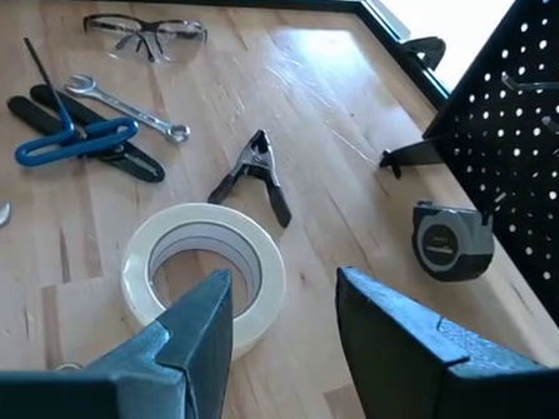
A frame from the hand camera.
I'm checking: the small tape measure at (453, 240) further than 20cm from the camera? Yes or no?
Yes.

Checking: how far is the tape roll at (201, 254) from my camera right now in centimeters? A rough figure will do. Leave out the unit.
33

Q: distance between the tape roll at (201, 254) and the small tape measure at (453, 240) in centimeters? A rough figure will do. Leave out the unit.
20

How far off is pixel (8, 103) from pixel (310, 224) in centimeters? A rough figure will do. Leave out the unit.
30

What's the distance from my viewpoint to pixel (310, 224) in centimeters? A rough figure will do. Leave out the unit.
38

